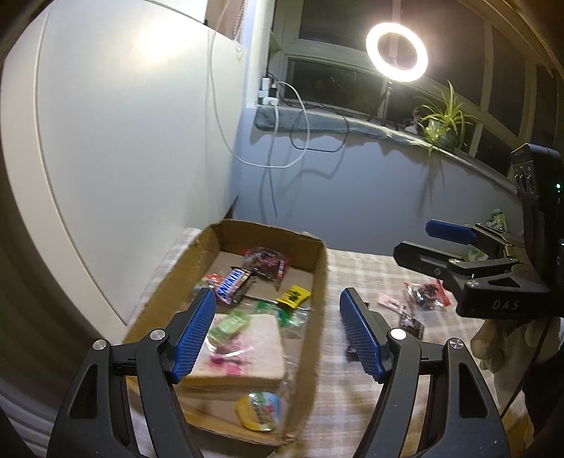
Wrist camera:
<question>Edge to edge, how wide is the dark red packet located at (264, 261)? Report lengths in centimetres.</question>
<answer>6.1 centimetres</answer>
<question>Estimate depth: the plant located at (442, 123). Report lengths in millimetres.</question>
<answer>528 millimetres</answer>
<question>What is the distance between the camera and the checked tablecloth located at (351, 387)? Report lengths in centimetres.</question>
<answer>19.0 centimetres</answer>
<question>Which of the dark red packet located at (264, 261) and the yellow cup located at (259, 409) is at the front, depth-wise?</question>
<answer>The yellow cup</answer>
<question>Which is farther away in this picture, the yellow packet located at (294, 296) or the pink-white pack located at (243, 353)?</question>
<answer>The yellow packet</answer>
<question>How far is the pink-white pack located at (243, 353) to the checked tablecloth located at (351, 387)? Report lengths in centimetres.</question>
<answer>13.1 centimetres</answer>
